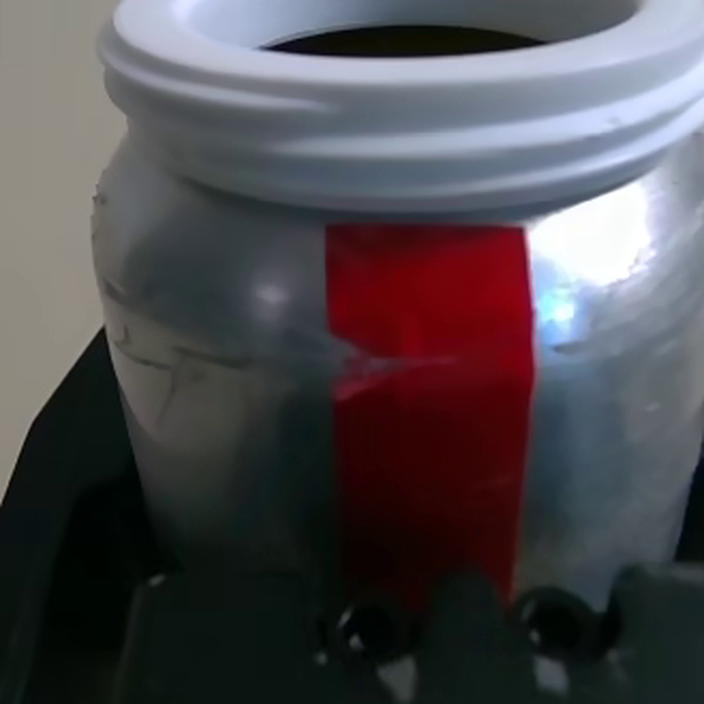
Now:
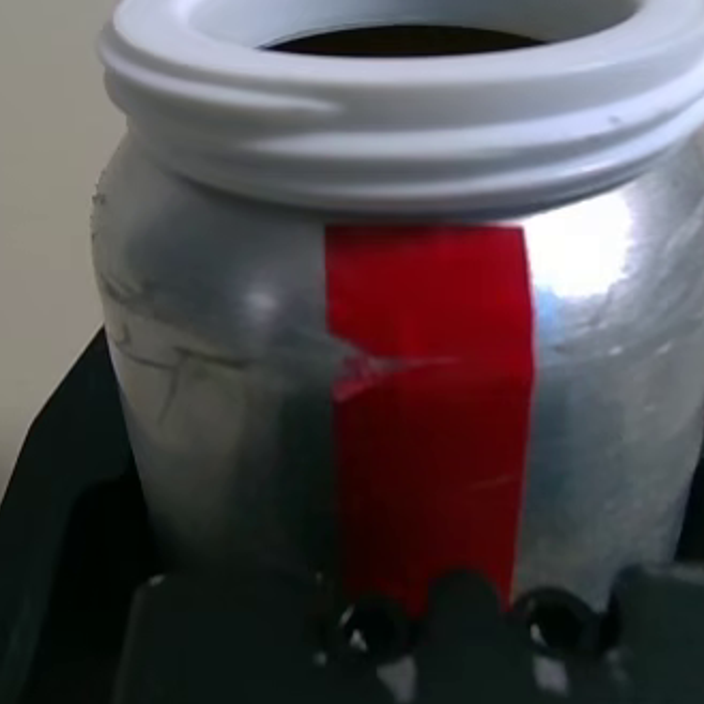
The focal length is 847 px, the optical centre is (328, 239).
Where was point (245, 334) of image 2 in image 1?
moved
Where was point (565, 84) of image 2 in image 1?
on the gripper
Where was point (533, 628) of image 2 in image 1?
on the gripper
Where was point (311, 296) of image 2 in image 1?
moved
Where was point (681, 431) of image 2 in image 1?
on the gripper
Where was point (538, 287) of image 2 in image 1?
moved
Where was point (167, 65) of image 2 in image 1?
on the gripper
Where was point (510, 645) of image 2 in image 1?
on the gripper
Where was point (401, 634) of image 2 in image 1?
on the gripper
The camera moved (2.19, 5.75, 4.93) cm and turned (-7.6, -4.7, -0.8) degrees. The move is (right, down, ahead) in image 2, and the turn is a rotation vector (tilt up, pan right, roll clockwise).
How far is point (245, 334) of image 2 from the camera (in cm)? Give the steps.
Match in image 1: it moved, so can't triangulate
Estimated depth ≈ 6.5 cm
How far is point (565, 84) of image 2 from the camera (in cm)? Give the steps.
Match in image 1: it moves with the camera, so can't triangulate
Estimated depth ≈ 6.2 cm
